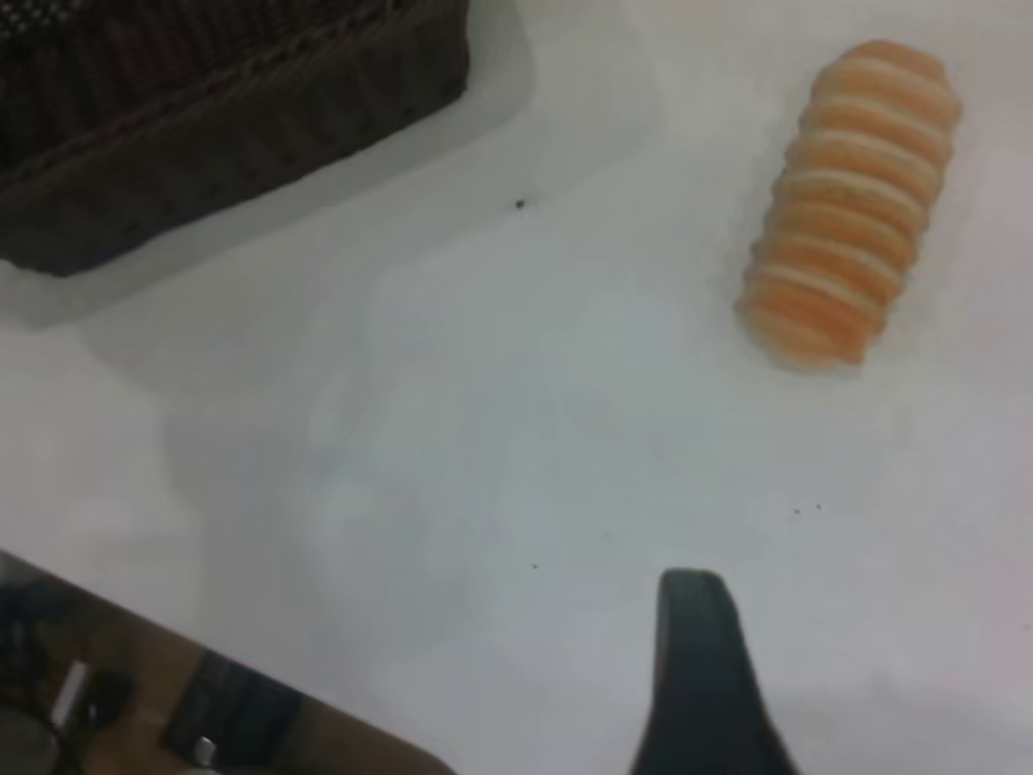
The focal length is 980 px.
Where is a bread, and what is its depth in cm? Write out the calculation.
Location: (846, 204)
Opposite edges: (794, 363), (908, 47)
Apparent size = √((908 - 794)² + (363 - 47)²) = 336 px
Actual size ≈ 14.5 cm
Depth = focal length · actual size / apparent size = 980 · 14.5 / 336 = 42.3 cm
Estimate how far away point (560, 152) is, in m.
0.476
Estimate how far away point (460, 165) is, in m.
0.483
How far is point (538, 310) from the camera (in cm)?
45.3
